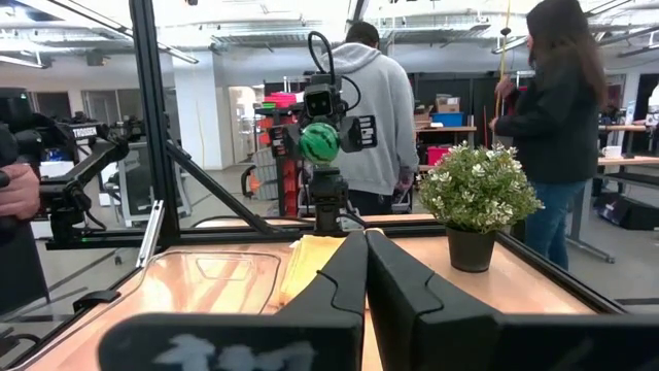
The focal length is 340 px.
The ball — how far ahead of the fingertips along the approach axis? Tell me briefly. The ball: 37.3 centimeters.
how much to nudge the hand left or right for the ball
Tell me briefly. My estimate is 2.8 centimeters to the left.
